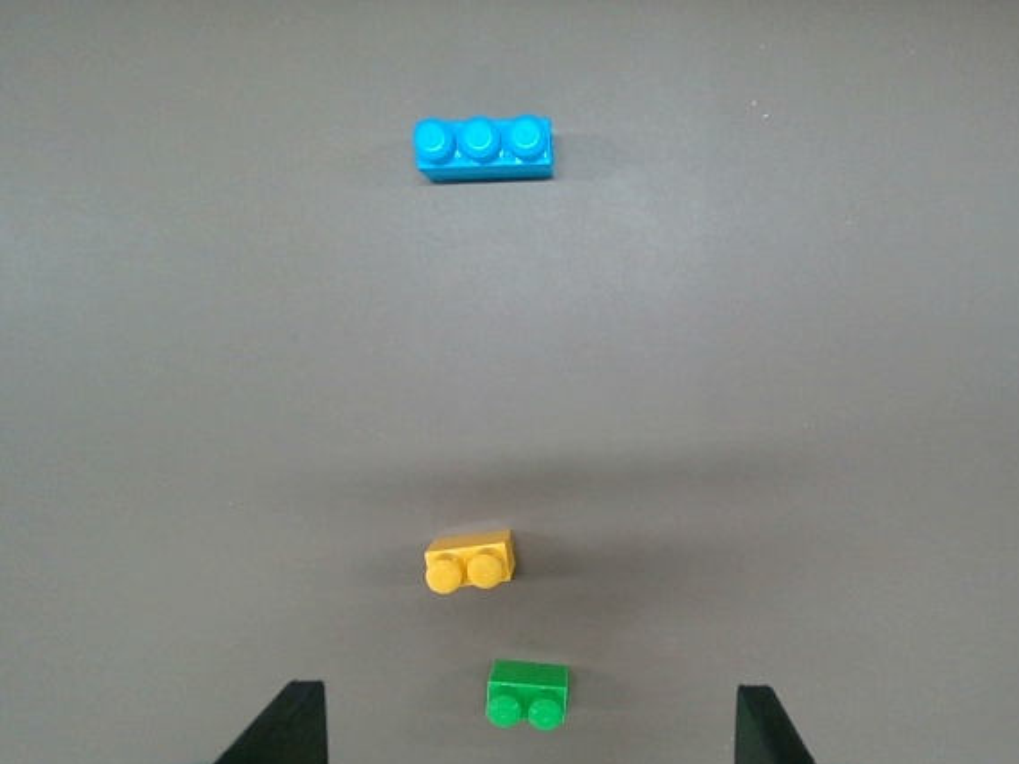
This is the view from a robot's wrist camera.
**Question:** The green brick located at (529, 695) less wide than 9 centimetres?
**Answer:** yes

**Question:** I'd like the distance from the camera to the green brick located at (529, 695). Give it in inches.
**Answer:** 21.2 inches

